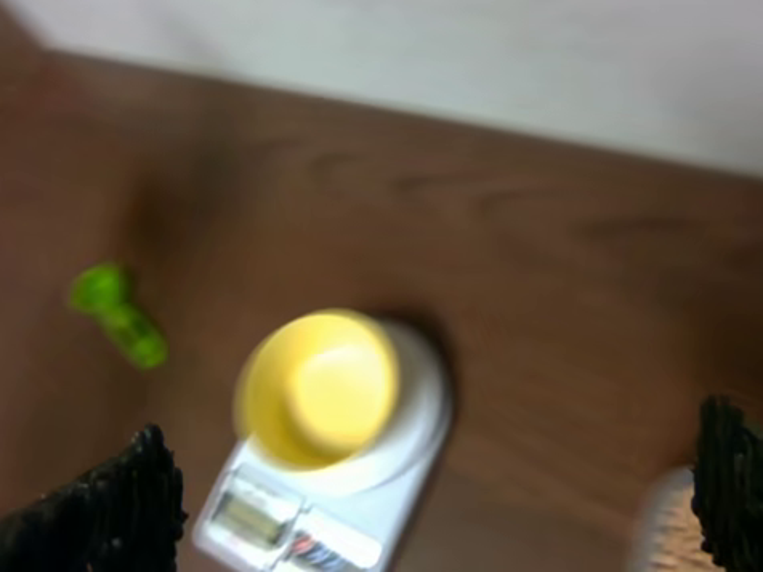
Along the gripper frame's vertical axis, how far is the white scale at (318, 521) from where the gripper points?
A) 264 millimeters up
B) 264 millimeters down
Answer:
B
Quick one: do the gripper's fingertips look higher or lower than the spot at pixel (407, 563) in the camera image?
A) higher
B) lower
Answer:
A
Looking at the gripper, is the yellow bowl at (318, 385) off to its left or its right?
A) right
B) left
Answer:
B
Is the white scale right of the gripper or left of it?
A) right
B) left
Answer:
B
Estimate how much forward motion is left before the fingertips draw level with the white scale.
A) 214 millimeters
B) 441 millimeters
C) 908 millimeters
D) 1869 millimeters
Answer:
A
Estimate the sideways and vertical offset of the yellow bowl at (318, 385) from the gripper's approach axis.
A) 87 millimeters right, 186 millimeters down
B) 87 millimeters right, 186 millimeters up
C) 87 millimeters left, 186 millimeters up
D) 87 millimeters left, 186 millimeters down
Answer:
D
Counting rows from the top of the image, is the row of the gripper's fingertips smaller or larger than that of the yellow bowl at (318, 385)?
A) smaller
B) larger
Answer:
B
